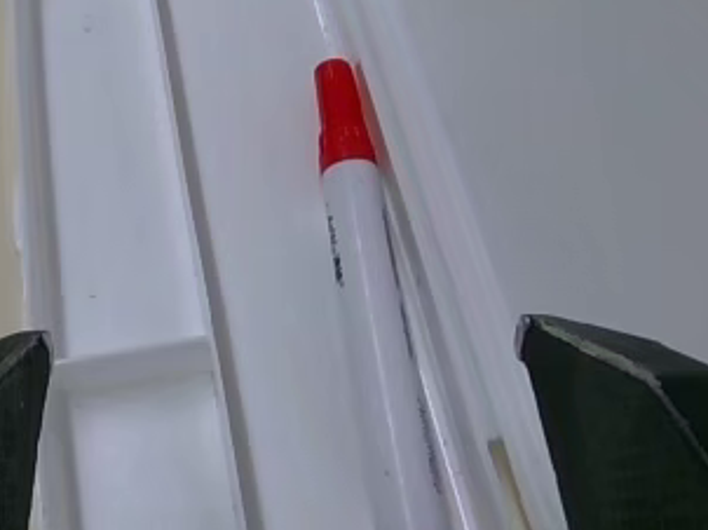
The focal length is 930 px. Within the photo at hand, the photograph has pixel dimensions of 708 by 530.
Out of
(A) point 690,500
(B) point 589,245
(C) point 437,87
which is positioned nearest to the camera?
(A) point 690,500

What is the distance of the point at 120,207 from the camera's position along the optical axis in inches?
8.68

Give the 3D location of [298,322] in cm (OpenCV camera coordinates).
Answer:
(-1.3, 1.3, 20.8)

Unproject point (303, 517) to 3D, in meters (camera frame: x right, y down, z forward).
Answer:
(-0.010, 0.051, 0.188)

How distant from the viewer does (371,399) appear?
0.197 m

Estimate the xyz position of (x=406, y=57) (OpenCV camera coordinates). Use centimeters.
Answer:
(1.2, -5.1, 23.0)

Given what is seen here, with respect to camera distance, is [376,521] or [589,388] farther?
[376,521]

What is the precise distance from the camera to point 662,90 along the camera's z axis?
6.35 inches

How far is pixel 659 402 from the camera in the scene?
8.0 centimetres

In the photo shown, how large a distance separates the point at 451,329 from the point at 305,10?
102mm

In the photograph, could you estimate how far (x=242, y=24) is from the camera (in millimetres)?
250

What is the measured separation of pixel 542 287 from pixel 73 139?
0.398 feet

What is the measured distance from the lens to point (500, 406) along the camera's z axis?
0.641 feet

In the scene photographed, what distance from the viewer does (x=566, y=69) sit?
0.594 feet

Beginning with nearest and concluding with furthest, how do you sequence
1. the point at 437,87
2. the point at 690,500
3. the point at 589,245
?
the point at 690,500, the point at 589,245, the point at 437,87

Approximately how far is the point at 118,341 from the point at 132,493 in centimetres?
3.5

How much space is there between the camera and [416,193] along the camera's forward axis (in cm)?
21.9

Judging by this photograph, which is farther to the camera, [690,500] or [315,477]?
[315,477]

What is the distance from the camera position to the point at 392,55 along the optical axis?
23.5 centimetres

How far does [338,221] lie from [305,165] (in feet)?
0.067

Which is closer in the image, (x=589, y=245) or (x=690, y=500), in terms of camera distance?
(x=690, y=500)

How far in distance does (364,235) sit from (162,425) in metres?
0.062
